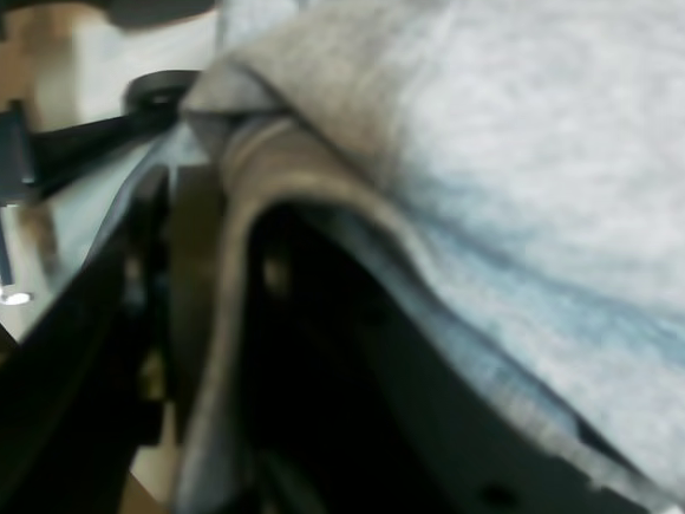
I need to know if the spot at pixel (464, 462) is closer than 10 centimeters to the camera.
Yes.
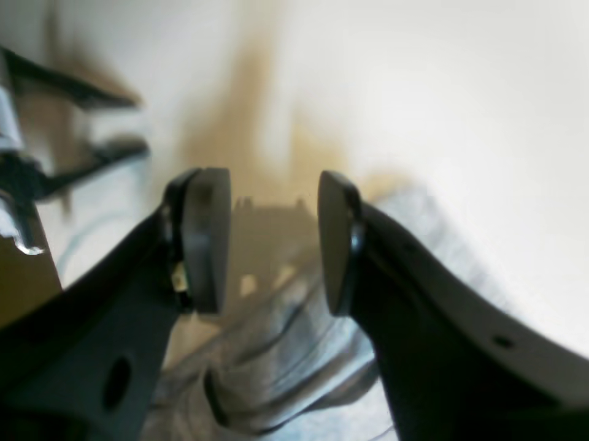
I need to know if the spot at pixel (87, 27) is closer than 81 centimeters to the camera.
Yes.
